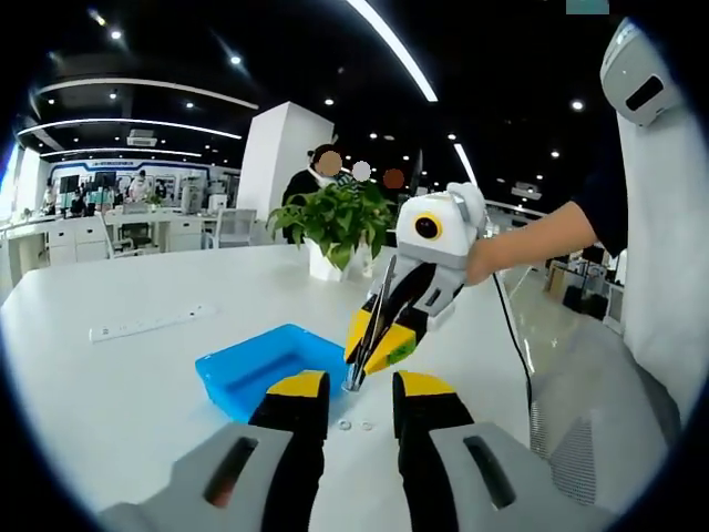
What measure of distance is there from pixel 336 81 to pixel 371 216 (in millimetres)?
2928

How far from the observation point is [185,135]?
11.793 ft

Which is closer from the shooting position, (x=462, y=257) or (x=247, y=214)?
(x=462, y=257)

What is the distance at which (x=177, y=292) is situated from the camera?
0.44 metres

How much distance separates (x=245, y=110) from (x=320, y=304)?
4231 millimetres

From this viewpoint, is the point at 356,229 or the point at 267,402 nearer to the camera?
the point at 267,402

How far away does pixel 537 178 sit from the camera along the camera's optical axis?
12.396ft

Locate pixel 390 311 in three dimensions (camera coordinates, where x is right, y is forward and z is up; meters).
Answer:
(0.029, 0.211, -0.041)

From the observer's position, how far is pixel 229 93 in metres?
2.46

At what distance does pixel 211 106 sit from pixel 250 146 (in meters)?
1.26

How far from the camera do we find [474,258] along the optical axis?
0.24 m

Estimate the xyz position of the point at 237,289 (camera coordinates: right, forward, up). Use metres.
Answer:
(-0.313, 0.546, -0.059)

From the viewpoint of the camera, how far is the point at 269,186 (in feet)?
9.64

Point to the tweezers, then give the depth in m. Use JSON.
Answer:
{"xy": [371, 321], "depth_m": 0.193}

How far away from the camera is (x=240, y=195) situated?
131.68 inches

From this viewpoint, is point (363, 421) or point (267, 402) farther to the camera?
point (363, 421)

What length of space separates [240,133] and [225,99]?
4.687 feet

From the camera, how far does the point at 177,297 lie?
1.376 ft
